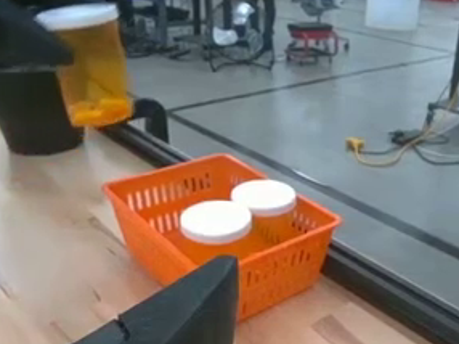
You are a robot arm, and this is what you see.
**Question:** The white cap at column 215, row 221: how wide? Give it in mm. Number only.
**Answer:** 44

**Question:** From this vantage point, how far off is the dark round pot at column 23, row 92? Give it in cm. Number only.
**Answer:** 53.7

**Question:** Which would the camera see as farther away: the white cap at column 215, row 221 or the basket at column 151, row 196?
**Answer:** basket

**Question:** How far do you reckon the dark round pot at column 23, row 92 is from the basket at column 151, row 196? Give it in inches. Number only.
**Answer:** 9.2

